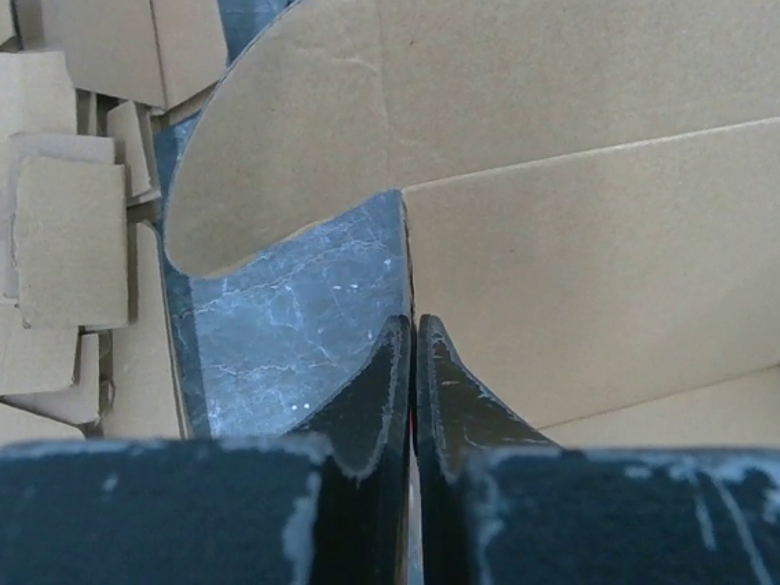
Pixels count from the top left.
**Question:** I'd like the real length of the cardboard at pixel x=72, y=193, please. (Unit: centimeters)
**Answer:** roughly 8.4 cm

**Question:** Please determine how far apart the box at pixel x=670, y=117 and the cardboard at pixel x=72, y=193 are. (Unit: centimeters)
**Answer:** roughly 28.7 cm

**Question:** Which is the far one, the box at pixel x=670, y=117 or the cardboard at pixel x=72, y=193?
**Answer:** the cardboard

